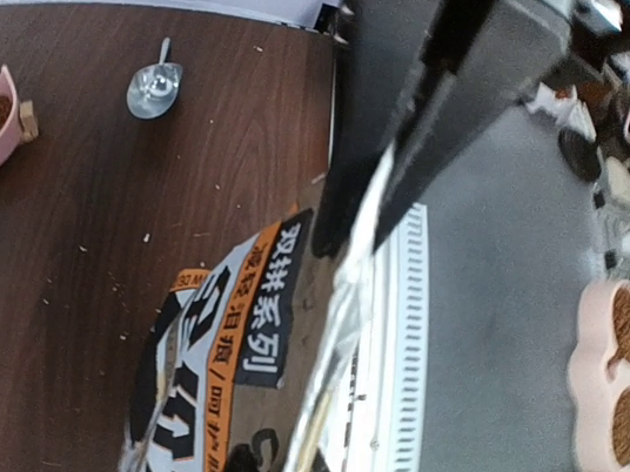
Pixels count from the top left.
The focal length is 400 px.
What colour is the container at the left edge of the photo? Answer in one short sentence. The container at the left edge is pink.
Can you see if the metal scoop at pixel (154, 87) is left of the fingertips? yes
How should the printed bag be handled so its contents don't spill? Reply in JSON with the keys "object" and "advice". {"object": "printed bag", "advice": "Grip it firmly near the top edge, keep the opening upright and move it slowly."}
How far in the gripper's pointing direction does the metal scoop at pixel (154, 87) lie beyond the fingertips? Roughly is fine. approx. 38 centimetres
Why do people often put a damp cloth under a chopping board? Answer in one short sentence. It stops the board from sliding around while they cut.
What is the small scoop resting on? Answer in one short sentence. The small scoop is resting on the dark brown wood-look surface.
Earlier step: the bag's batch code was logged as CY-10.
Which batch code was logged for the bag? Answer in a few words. Batch code CY-10.
